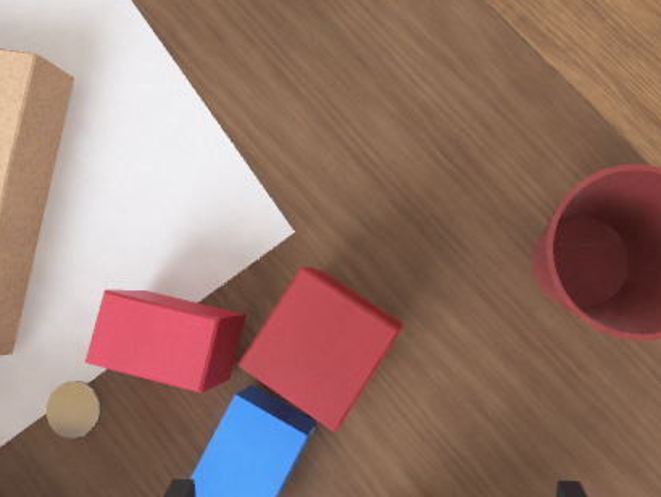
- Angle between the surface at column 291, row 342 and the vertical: 90°
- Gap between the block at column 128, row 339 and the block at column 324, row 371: 0.013 m
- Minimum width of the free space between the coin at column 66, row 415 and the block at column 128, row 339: 0.021 m
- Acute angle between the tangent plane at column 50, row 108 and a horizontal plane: 90°
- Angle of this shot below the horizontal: 80°
